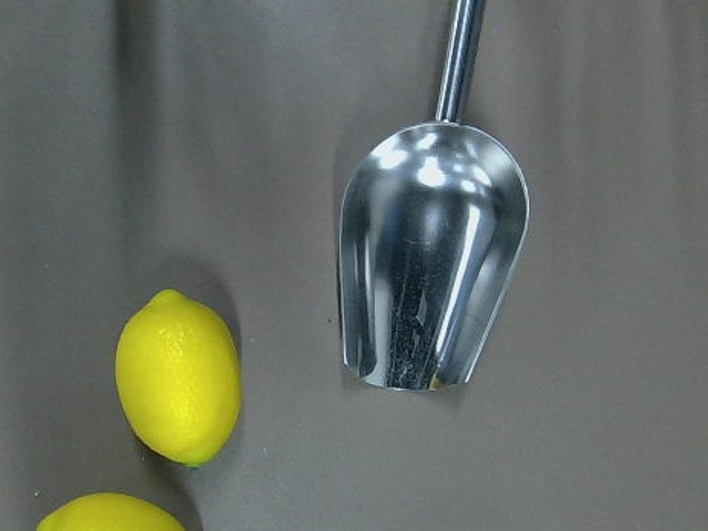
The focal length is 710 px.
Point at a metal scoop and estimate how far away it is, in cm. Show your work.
Location: (436, 202)
Edges: (379, 146), (528, 201)
Size in the image = √((528 - 379)² + (201 - 146)²) = 159 px
True size ≈ 8.3 cm
Distance from the camera = focal length · true size / size in the image = 710 · 8.3 / 159 = 37.1 cm
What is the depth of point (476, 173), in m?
0.36
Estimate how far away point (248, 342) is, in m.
0.41
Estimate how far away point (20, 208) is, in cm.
40.5
